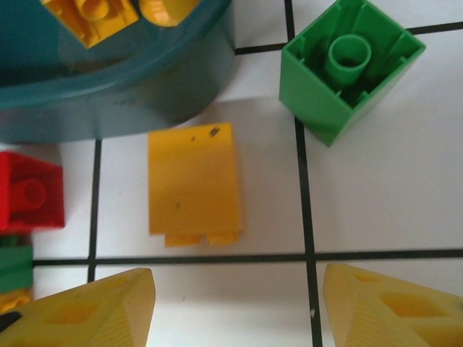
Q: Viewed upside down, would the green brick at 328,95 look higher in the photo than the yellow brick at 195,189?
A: No
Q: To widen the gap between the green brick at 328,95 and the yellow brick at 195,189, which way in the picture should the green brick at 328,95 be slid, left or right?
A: Right
